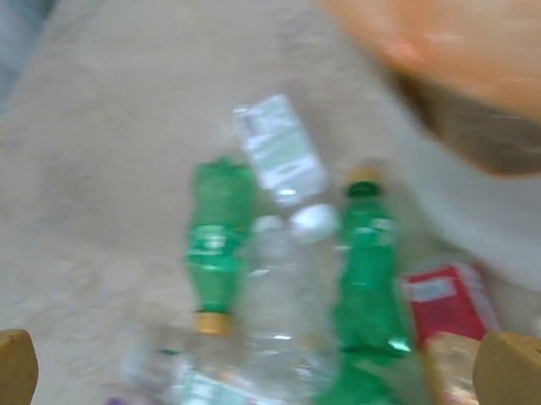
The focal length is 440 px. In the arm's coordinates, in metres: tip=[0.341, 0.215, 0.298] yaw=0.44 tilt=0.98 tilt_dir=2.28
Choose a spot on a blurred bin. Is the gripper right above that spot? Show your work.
Blurred bin: pixel (475, 22)
Where the gripper would land: (385, 392)
Offset right in the image ≈ 0.056 m
Offset up in the image ≈ 0.065 m
Image right, in the arm's axes = (cos(yaw), sin(yaw)) = (cos(0.44), sin(0.44)) = (0.905, 0.426)
Image up, in the arm's axes = (-sin(yaw), cos(yaw)) = (-0.426, 0.905)
Move = offset right × image right + offset up × image up = 0.056 × (0.905, 0.426) + 0.065 × (-0.426, 0.905) = (0.023, 0.083) m
Goal = tip + move = (0.341, 0.215) + (0.023, 0.083) = (0.364, 0.298) m
Distance to move = √(0.023² + 0.083²) = 0.086 m
Lined up (within 0.02 m)? 0.086 ≥ 0.02, so no
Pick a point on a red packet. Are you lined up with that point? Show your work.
Red packet: pixel (448, 304)
Where the gripper would land: (385, 392)
Offset right in the image ≈ 0.048 m
Offset up in the image ≈ 0.052 m
Image right, in the arm's axes = (cos(yaw), sin(yaw)) = (cos(0.44), sin(0.44)) = (0.905, 0.426)
Image up, in the arm's axes = (-sin(yaw), cos(yaw)) = (-0.426, 0.905)
Move = offset right × image right + offset up × image up = 0.048 × (0.905, 0.426) + 0.052 × (-0.426, 0.905) = (0.021, 0.068) m
Goal = tip + move = (0.341, 0.215) + (0.021, 0.068) = (0.362, 0.283) m
Distance to move = √(0.021² + 0.068²) = 0.071 m
Lined up (within 0.02 m)? 0.071 ≥ 0.02, so no
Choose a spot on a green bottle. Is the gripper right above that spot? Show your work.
Green bottle: pixel (221, 226)
Where the gripper would land: (385, 392)
Offset right in the image ≈ -0.121 m
Offset up in the image ≈ 0.131 m
Image right, in the arm's axes = (cos(yaw), sin(yaw)) = (cos(0.44), sin(0.44)) = (0.905, 0.426)
Image up, in the arm's axes = (-sin(yaw), cos(yaw)) = (-0.426, 0.905)
Move = offset right × image right + offset up × image up = -0.121 × (0.905, 0.426) + 0.131 × (-0.426, 0.905) = (-0.165, 0.067) m
Goal = tip + move = (0.341, 0.215) + (-0.165, 0.067) = (0.176, 0.282) m
Distance to move = √((-0.165)² + 0.067²) = 0.178 m
Lined up (within 0.02 m)? 0.178 ≥ 0.02, so no
